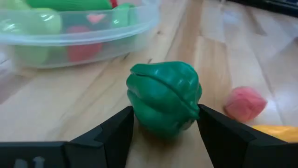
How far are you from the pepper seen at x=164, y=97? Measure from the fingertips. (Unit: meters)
0.03m
